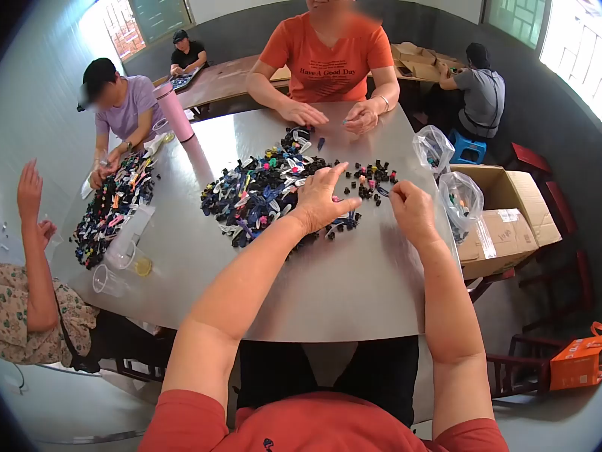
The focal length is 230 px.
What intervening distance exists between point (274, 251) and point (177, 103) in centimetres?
61.2

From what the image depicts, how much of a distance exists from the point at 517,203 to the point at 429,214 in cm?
49.7

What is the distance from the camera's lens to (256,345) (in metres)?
0.516

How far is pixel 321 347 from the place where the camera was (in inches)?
21.07

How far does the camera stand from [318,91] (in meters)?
0.747

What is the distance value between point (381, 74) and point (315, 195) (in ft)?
1.930

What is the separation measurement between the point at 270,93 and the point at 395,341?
778 millimetres

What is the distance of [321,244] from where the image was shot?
44.0cm

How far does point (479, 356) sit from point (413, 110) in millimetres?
2172

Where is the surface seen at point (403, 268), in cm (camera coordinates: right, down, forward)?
(19.4, 8.1, 40.6)

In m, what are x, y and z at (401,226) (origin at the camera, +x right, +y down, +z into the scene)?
(0.162, 0.000, 0.351)

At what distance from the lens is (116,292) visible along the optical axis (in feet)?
1.541

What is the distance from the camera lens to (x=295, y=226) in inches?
14.05

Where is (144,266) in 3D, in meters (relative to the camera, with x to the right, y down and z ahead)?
(-0.377, 0.094, 0.457)

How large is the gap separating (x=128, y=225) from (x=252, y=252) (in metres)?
0.487

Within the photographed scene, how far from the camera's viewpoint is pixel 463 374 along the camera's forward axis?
0.221m

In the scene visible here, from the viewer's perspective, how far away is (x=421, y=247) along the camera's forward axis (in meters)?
0.321

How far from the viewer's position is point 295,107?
23.32 inches
